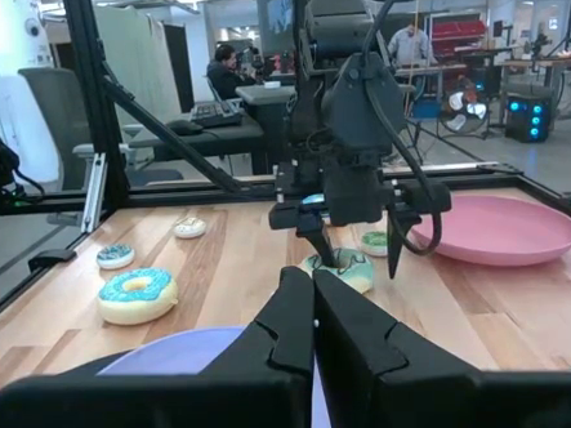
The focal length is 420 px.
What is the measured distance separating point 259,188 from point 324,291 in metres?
0.675

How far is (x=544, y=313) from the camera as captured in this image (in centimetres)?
39.5

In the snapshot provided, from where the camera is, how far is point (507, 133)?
4.038 m

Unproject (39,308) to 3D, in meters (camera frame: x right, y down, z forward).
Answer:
(-0.271, 0.104, 0.450)

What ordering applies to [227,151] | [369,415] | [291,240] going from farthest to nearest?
[227,151]
[291,240]
[369,415]

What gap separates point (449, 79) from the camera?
3956 millimetres

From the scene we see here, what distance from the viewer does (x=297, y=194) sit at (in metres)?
0.741

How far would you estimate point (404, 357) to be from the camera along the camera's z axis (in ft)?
0.208

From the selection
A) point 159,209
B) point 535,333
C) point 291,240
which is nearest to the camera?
point 535,333

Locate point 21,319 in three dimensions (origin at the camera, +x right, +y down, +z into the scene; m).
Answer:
(-0.280, 0.111, 0.433)

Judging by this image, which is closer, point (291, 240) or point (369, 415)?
point (369, 415)

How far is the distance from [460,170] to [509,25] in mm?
3873

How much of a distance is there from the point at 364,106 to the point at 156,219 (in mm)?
465

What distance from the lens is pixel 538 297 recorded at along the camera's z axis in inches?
16.56

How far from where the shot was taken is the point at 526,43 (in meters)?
3.863

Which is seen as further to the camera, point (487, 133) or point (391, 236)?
point (487, 133)

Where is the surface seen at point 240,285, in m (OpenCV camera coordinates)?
(-0.051, 0.081, 0.477)

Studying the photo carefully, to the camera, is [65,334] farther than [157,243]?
No

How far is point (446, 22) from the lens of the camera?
12.712 feet

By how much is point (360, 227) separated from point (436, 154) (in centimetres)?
290.2

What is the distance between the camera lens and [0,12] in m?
2.097

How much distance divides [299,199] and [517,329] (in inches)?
16.83

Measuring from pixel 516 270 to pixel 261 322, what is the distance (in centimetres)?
47.6
